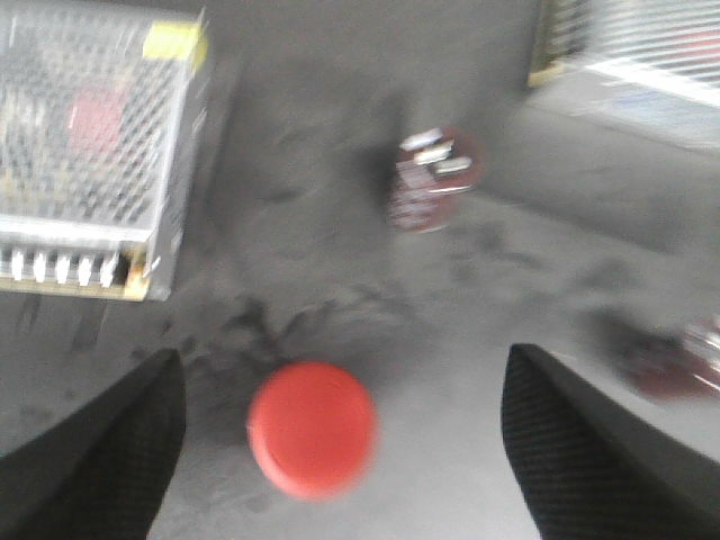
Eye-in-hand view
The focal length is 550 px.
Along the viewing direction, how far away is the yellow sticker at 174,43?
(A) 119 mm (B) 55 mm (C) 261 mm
C

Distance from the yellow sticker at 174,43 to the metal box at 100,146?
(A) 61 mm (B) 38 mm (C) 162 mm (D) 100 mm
A

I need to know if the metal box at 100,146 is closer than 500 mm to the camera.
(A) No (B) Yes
B

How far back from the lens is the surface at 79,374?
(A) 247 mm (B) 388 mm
A

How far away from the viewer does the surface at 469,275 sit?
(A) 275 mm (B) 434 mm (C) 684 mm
A

